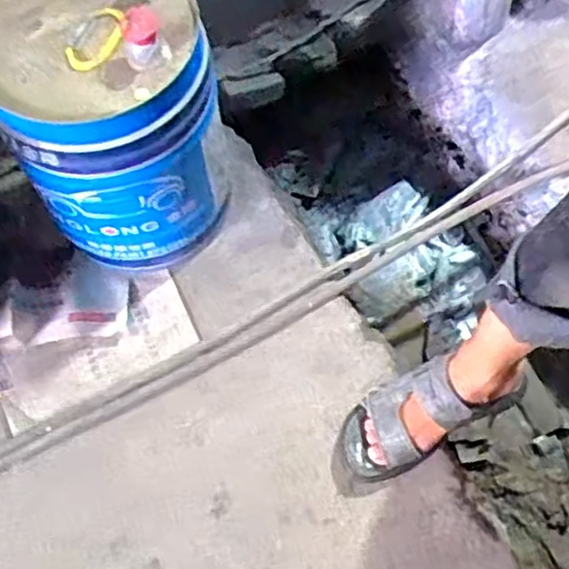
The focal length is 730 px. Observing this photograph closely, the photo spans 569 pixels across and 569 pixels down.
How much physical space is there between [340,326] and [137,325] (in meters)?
0.287

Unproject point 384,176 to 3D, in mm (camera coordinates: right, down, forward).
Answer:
(196, -213, 1421)

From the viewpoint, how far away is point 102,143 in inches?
30.99

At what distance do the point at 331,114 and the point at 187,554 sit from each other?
31.97 inches

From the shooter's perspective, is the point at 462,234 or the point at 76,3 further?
the point at 462,234

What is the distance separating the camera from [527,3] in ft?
3.998

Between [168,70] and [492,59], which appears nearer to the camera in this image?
[168,70]

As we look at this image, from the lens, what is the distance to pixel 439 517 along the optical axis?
894 mm

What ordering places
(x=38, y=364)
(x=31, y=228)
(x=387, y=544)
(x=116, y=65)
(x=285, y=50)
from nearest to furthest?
(x=116, y=65)
(x=387, y=544)
(x=38, y=364)
(x=31, y=228)
(x=285, y=50)

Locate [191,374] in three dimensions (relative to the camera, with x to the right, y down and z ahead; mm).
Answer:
(-127, 123, 996)

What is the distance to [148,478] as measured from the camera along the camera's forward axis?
94.6 centimetres

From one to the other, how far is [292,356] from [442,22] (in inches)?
23.35

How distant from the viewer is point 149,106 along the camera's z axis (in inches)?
30.14

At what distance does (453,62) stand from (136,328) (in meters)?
0.677

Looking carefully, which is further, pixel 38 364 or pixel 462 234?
pixel 462 234

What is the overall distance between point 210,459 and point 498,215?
657 mm

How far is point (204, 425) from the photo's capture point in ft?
3.175

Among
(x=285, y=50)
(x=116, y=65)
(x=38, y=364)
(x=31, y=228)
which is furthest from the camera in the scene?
(x=285, y=50)

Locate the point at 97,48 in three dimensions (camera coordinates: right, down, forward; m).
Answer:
(-0.202, -0.255, 0.786)

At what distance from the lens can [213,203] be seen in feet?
3.311

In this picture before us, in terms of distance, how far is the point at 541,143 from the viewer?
3.618ft

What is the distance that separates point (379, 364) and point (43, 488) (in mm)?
467

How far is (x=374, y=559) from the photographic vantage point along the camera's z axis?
0.876 m
